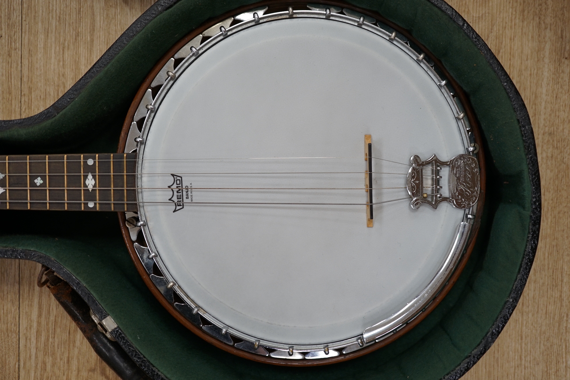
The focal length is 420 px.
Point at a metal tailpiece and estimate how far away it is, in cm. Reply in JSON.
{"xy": [456, 182], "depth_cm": 34.2}
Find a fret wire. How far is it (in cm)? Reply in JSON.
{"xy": [112, 185], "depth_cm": 35.3}
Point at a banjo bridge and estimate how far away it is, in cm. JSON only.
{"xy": [369, 180], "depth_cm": 34.0}
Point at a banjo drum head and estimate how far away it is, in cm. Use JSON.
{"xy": [302, 185], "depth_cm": 34.3}
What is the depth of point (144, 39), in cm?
35.1
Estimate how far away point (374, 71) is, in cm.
34.3
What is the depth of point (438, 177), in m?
0.344
